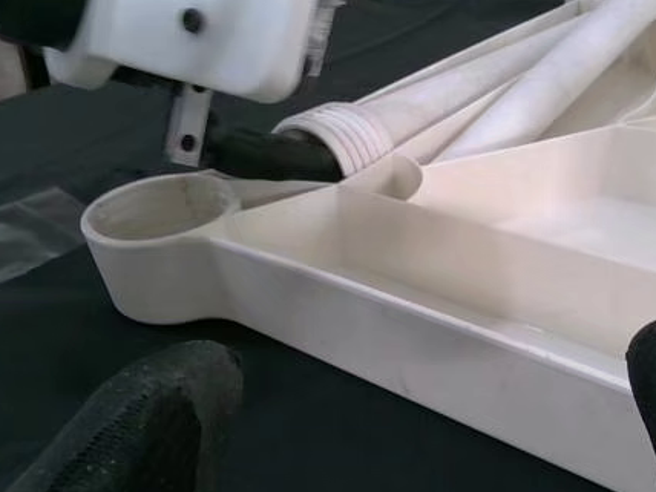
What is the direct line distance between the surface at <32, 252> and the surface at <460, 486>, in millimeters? 214mm.
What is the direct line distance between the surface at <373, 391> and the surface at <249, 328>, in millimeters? 54mm.
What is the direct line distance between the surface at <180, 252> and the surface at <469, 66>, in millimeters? 172mm.
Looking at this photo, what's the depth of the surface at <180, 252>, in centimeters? 20.9cm.
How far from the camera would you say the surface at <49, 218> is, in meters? 0.307m.
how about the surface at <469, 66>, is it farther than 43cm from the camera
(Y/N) N.
